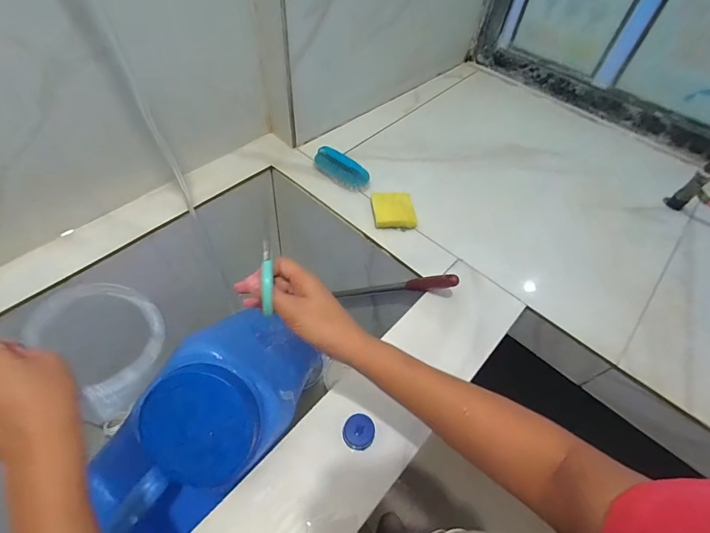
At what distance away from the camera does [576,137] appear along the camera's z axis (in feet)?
2.825

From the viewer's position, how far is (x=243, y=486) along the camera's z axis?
41.5 centimetres

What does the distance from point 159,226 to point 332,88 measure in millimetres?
430

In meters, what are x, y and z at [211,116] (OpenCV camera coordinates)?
(-0.264, -0.275, 0.684)

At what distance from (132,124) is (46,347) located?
0.394 metres

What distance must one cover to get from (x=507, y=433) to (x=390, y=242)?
375mm

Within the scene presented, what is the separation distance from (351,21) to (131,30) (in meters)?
0.376

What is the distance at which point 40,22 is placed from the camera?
461 mm

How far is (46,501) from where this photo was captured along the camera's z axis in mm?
254

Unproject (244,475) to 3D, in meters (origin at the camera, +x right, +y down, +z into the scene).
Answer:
(-0.125, 0.235, 0.420)

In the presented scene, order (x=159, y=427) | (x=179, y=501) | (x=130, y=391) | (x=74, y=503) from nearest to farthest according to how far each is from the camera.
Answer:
(x=74, y=503), (x=130, y=391), (x=159, y=427), (x=179, y=501)

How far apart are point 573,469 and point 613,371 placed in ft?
1.070

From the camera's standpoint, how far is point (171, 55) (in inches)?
23.81

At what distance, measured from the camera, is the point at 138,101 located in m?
0.595

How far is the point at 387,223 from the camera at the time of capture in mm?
648

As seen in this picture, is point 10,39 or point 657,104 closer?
point 10,39

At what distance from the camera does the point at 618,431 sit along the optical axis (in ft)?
1.969

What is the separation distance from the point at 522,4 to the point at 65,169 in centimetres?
102.0

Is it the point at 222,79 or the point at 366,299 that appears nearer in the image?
the point at 222,79

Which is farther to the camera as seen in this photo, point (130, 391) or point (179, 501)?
point (179, 501)

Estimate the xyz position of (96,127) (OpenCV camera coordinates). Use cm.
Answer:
(-39.1, -21.0, 56.3)

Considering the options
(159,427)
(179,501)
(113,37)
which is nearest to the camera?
(159,427)

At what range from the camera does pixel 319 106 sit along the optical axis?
762 mm
